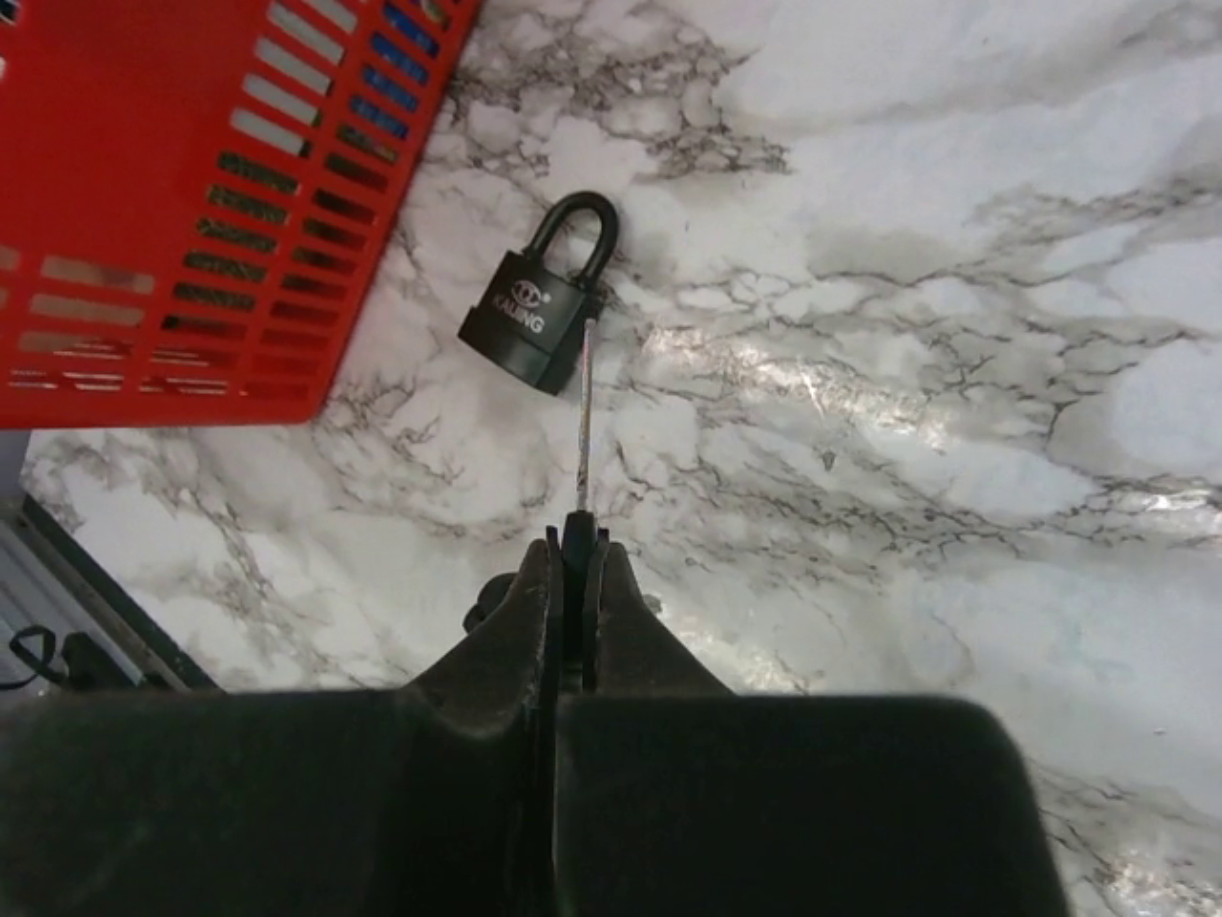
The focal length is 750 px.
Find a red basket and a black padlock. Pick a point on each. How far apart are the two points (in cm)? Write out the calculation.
Red basket: at (210, 157), depth ≈ 30.7 cm
Black padlock: at (527, 319), depth ≈ 32.9 cm
Difference in the image plane ≈ 14.4 cm
Depth difference = 32.9 - 30.7 = 2.2 cm
Straight-line distance = sqrt(difference in the image plane^2 + depth difference^2) = sqrt(14.4^2 + 2.2^2) = 14.6 cm
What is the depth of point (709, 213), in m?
0.319
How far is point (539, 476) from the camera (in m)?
0.353
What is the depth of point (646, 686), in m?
0.081
